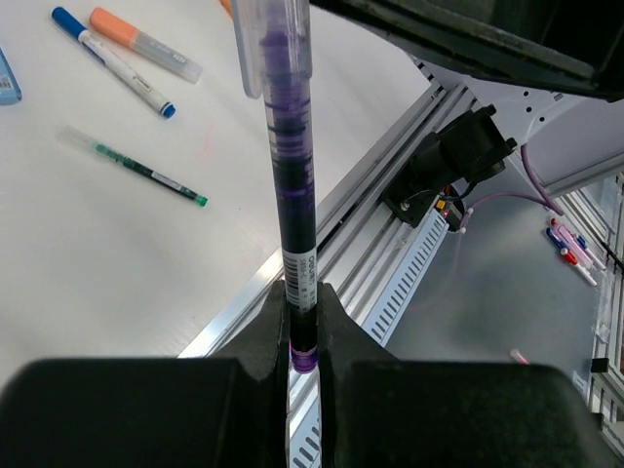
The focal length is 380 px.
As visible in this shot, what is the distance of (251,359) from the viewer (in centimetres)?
7.3

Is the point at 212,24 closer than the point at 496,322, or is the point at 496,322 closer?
the point at 212,24

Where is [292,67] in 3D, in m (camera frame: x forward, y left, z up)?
(0.081, 0.005, 0.036)

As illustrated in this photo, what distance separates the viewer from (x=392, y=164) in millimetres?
578

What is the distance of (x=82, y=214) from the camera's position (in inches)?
13.10

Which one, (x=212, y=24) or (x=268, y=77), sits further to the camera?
(x=212, y=24)

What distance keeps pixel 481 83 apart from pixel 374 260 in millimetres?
501

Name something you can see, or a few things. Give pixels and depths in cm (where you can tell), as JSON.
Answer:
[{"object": "thin green-tipped pen", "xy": [133, 166], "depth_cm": 36.5}, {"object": "purple pen", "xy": [291, 195], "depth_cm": 9.8}, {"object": "blue-ended pen", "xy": [112, 60], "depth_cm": 38.5}, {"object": "light blue cap", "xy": [5, 79]}, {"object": "orange-ended pen", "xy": [147, 44], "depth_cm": 40.9}]

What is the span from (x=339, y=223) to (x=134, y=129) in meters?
0.258

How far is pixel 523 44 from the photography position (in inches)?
3.34

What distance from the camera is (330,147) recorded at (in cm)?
51.9

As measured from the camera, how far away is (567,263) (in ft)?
2.448

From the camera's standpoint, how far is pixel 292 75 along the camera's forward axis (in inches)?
3.22

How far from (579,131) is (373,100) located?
1.348ft

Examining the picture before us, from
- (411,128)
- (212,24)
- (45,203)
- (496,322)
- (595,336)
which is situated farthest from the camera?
(595,336)

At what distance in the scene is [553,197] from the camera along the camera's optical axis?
31.50 inches

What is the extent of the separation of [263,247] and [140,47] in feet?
0.832

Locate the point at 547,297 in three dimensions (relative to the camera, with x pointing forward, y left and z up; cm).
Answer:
(67.0, -41.6, -10.7)
